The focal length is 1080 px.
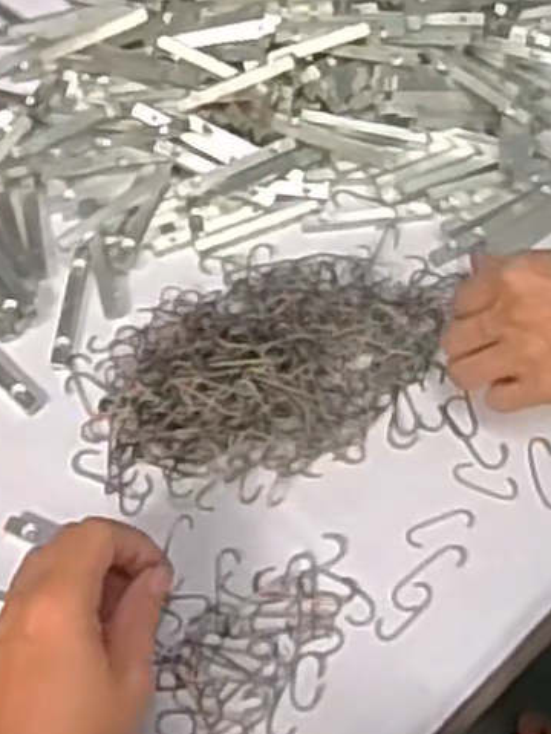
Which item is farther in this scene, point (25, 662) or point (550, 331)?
point (550, 331)

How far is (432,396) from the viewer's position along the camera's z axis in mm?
575

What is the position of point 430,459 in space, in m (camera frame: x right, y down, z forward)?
(0.081, 0.048, 0.561)

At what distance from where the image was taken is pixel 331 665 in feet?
1.697

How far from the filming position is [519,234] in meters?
0.616

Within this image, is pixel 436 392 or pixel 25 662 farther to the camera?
pixel 436 392

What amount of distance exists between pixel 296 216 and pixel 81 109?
0.483 ft

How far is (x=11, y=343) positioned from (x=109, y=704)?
24.0 cm

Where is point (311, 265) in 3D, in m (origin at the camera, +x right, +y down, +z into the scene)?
(0.021, -0.058, 0.612)

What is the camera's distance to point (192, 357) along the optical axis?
565mm

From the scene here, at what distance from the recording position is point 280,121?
624 millimetres

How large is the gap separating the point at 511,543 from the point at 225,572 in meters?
0.141

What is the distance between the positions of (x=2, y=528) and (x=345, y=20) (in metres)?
0.336

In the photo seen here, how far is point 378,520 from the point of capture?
21.54 inches

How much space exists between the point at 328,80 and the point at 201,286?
0.141m

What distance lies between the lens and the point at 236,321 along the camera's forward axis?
0.563 m

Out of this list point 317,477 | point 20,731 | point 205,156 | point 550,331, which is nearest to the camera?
point 20,731

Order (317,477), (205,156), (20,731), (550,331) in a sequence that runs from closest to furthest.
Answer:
1. (20,731)
2. (550,331)
3. (317,477)
4. (205,156)

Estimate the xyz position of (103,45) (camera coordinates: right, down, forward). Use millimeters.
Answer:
(-106, -199, 663)

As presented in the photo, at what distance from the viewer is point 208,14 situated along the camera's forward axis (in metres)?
0.644

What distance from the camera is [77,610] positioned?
433mm

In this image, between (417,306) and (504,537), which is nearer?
(504,537)

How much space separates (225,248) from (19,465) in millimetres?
165
